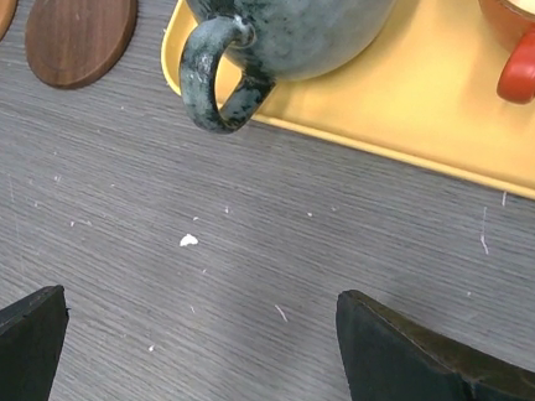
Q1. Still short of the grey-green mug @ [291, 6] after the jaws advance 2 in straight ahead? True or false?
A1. true

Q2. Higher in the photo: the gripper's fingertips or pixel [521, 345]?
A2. the gripper's fingertips

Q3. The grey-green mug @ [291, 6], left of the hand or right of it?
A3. right

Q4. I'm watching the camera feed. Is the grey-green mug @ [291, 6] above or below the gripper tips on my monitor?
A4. above

